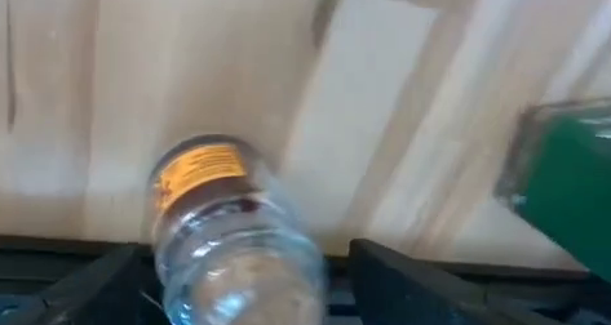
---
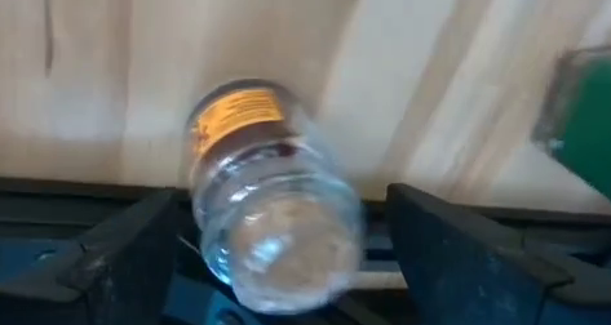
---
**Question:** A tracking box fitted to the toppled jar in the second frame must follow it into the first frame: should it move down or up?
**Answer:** Down

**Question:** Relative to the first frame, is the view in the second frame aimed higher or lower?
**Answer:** Lower

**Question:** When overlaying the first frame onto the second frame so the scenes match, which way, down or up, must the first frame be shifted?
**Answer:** Up

